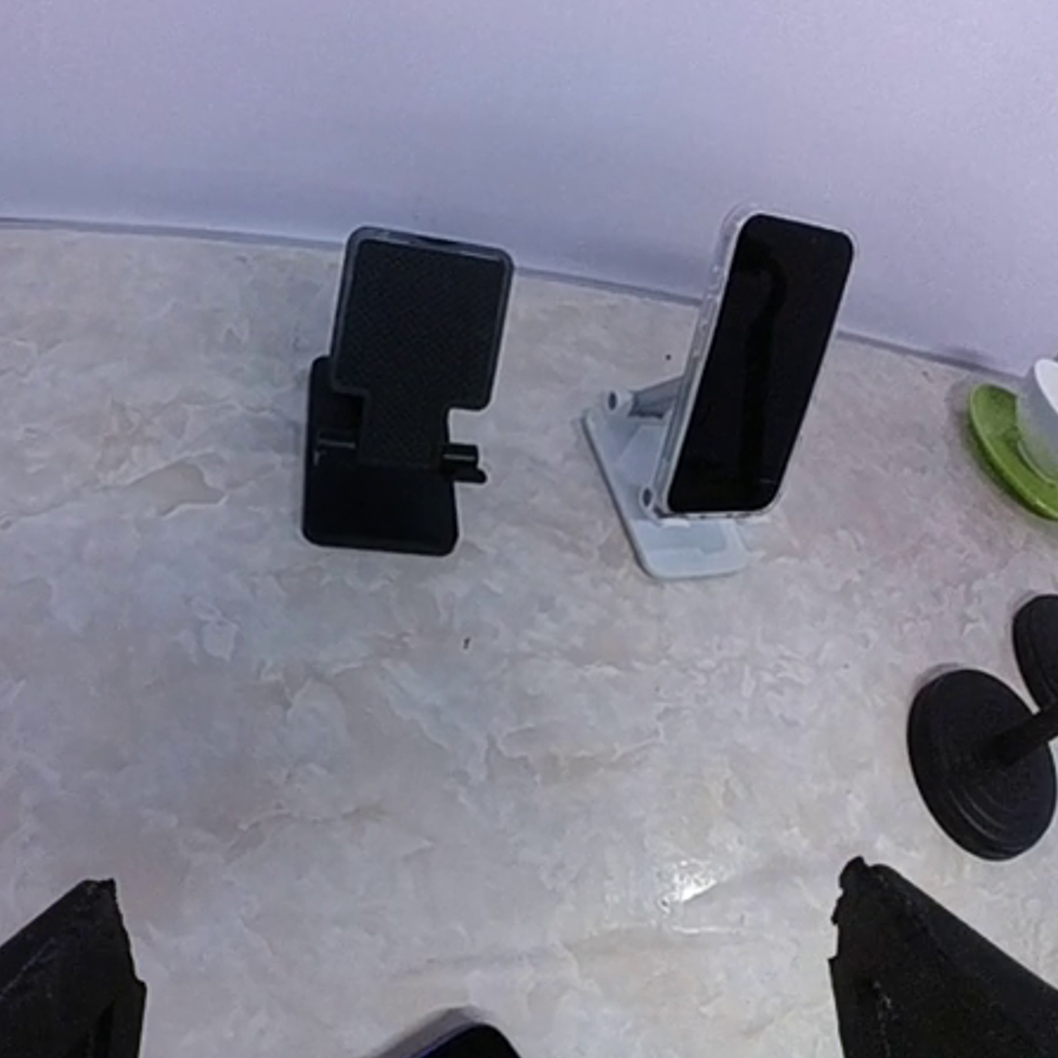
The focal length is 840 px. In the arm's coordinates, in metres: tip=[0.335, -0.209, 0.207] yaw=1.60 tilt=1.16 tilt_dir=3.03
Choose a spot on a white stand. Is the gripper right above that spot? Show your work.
White stand: at (626, 427)
Where the gripper would land: (306, 1030)
Offset right in the image ≈ 0.147 m
Offset up in the image ≈ 0.303 m
Image right, in the arm's axes = (cos(yaw), sin(yaw)) = (cos(1.60), sin(1.60)) = (-0.029, 1.000)
Image up, in the arm's axes = (-sin(yaw), cos(yaw)) = (-1.000, -0.029)
Move = offset right · image right + offset up · image up = 0.147 · (-0.029, 1.000) + 0.303 · (-1.000, -0.029) = (-0.307, 0.138) m
Target = tip + move = (0.335, -0.209) + (-0.307, 0.138) = (0.028, -0.071) m
Distance to move = √((-0.307)² + 0.138²) = 0.337 m
Lined up (within 0.02 m)? 0.337 ≥ 0.02, so no
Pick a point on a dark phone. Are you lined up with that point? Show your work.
Dark phone: at (479, 1054)
Where the gripper would land: (306, 1030)
Offset right in the image ≈ 0.059 m
Offset up in the image ≈ -0.007 m
Image right, in the arm's axes = (cos(yaw), sin(yaw)) = (cos(1.60), sin(1.60)) = (-0.029, 1.000)
Image up, in the arm's axes = (-sin(yaw), cos(yaw)) = (-1.000, -0.029)
Move = offset right · image right + offset up · image up = 0.059 · (-0.029, 1.000) + (-0.007) · (-1.000, -0.029) = (0.005, 0.059) m
Target = tip + move = (0.335, -0.209) + (0.005, 0.059) = (0.340, -0.150) m
Distance to move = √(0.005² + 0.059²) = 0.059 m
Lined up (within 0.02 m)? 0.059 ≥ 0.02, so no
